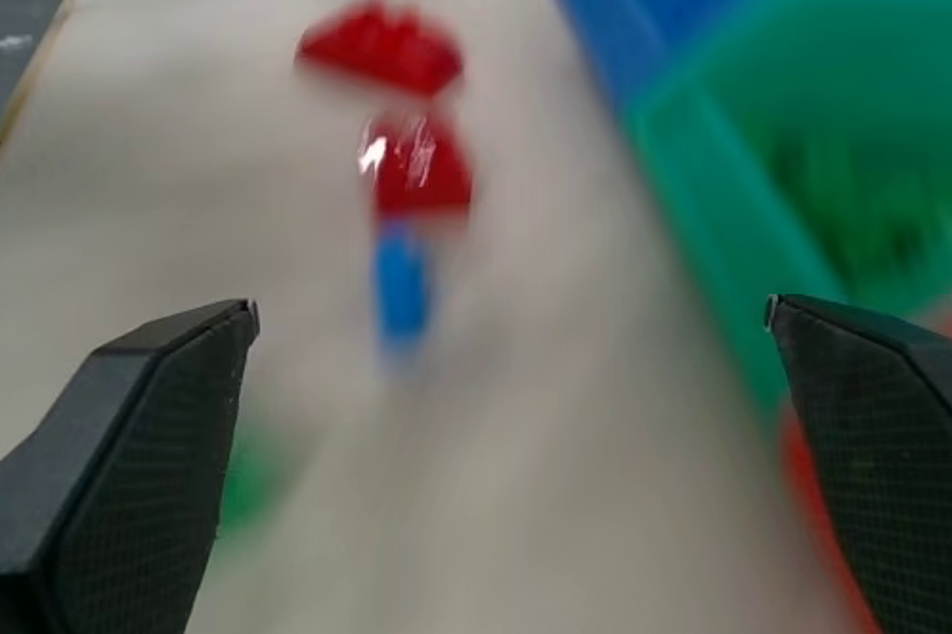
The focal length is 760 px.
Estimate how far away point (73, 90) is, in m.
0.276
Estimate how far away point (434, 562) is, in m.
0.159
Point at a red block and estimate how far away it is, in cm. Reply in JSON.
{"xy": [400, 48], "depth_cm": 29.1}
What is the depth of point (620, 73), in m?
0.255
